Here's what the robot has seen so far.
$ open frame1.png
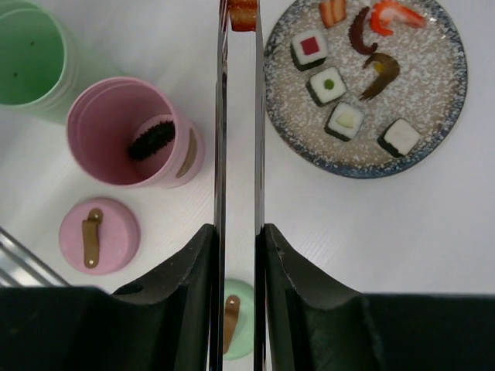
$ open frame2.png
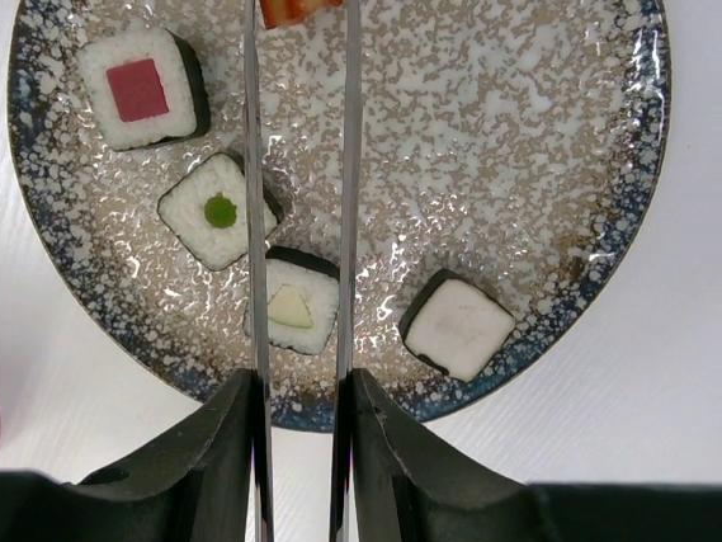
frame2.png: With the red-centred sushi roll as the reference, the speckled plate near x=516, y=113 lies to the right in the picture.
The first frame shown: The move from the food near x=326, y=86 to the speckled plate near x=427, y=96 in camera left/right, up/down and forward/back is 0.146 metres to the right, 0.006 metres down and 0.018 metres forward.
